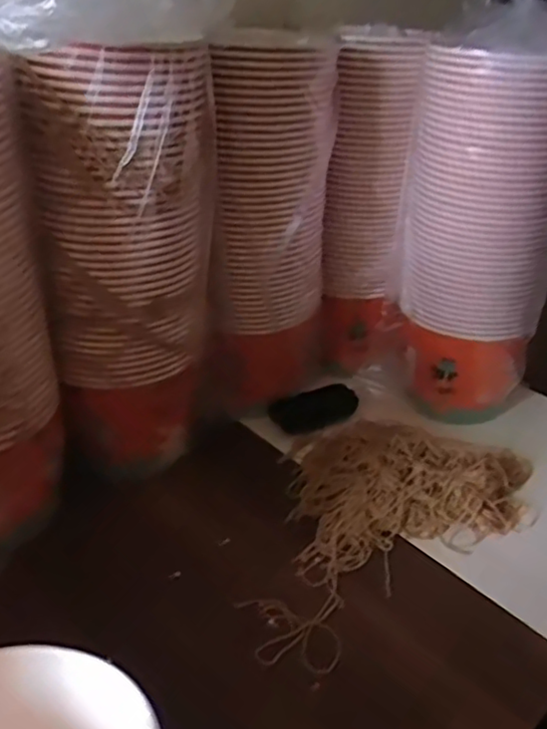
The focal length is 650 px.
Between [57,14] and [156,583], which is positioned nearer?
[57,14]

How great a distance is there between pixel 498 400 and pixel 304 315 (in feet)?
0.89

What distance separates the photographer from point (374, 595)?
0.60m

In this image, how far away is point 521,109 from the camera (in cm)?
65.4

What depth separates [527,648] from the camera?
55.9 centimetres

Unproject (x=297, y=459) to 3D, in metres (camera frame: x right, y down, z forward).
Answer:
(0.029, 0.112, 0.766)

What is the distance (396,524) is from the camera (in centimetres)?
66.7

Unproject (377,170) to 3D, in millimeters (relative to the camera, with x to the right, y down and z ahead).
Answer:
(122, -228, 751)

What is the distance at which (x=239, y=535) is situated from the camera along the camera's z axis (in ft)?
2.19

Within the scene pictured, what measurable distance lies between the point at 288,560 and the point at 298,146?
0.41 m

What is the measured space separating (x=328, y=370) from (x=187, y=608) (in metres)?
0.38

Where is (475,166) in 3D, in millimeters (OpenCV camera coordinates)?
(223, -218, 699)

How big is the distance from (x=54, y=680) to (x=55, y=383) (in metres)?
0.28

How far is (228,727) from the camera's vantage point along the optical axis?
53.8 cm

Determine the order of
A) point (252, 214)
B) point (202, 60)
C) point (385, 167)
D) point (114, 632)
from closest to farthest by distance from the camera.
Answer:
point (202, 60)
point (114, 632)
point (252, 214)
point (385, 167)

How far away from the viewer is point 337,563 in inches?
24.44

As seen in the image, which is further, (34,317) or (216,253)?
(216,253)

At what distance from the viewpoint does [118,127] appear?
0.52 metres

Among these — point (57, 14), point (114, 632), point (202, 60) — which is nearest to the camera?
point (57, 14)

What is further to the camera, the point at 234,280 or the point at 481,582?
the point at 234,280

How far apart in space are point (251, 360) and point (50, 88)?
1.195 ft

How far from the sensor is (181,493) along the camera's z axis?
27.55 inches

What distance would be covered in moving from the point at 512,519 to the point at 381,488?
0.472 ft
